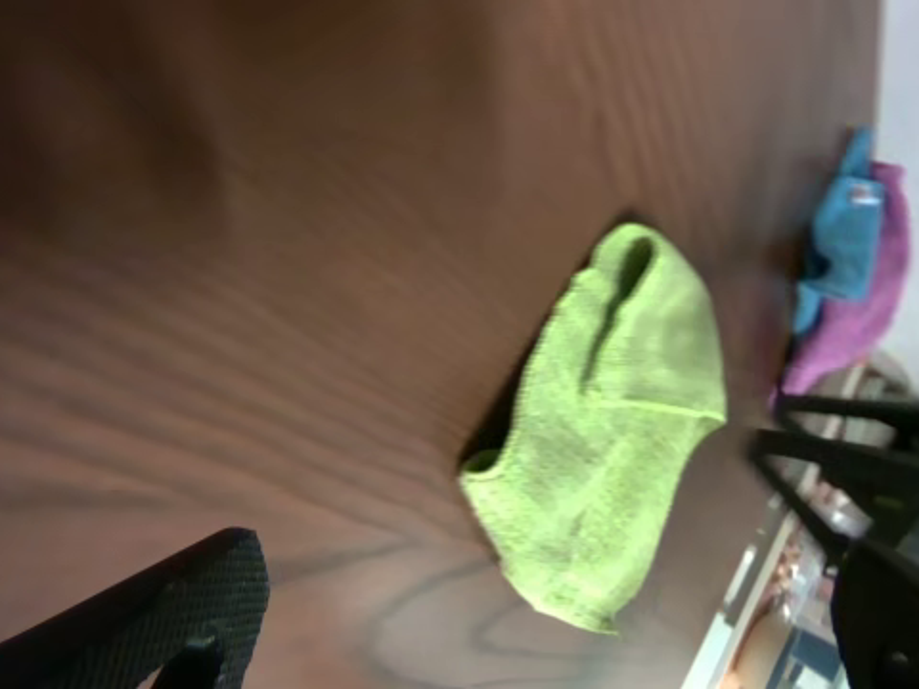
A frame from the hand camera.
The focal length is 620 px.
(1) sideways offset the cloth at (623, 393) vs gripper
Solution: 4.3 centimeters right
(2) How much further along its pointing direction must the tool tip go to reach the level of the cloth at (623, 393)?
Solution: 22.6 centimeters
